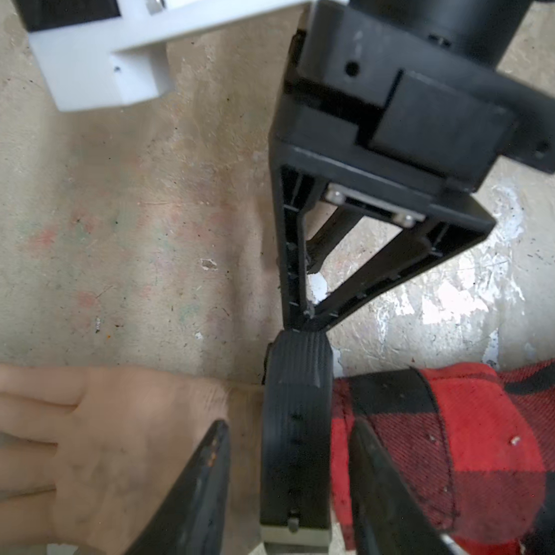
[request] How close are the fingertips to the red plaid sleeve seen at <542, 448>, distance-wise? I need it in centimeters. Number only.
[reply] 10.2
[request] From the camera, how far is the watch seen at <296, 423>? I need it in centimeters. Number only.
[reply] 10.7
